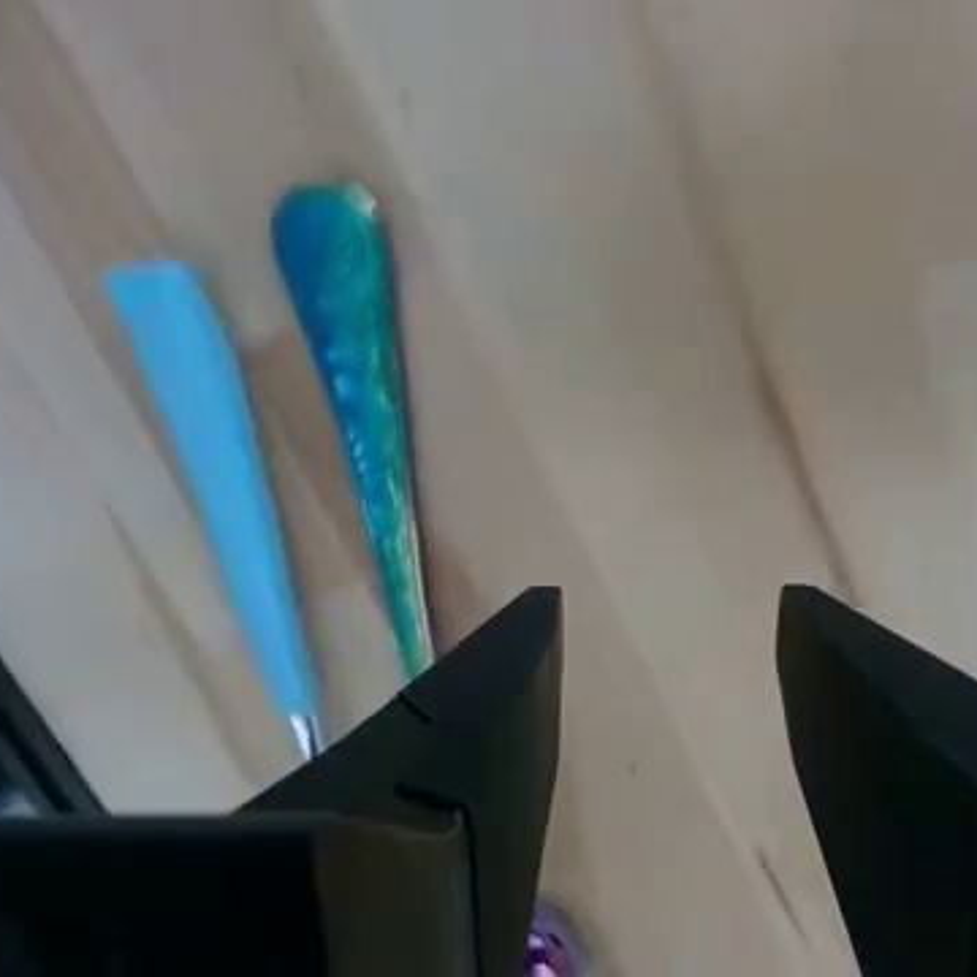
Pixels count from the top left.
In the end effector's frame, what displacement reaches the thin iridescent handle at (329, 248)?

left: 2.2 inches, up: 1.6 inches and forward: 2.0 inches

